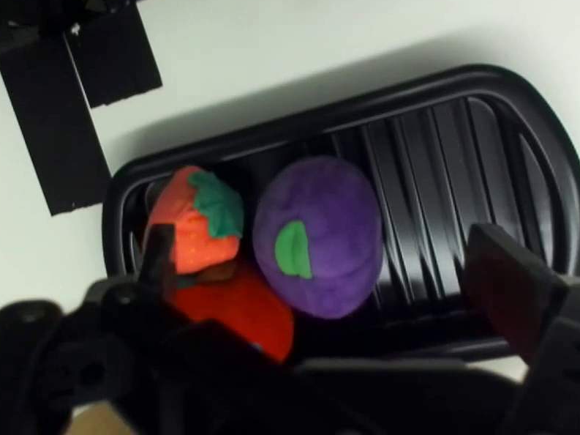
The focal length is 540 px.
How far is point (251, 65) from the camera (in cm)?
30.9
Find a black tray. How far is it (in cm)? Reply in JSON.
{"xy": [454, 137], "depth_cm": 29.0}
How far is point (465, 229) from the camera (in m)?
0.30
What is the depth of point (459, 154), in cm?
29.1
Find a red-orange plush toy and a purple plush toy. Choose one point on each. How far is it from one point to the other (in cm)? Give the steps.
Red-orange plush toy: at (197, 206), depth: about 26.8 cm
Purple plush toy: at (317, 217), depth: about 24.6 cm
Difference across the image: about 5.6 cm
Depth difference = 26.8 - 24.6 = 2.2 cm
Distance = sqrt(difference across the image^2 + depth difference^2) = sqrt(5.6^2 + 2.2^2) = 6.0 cm
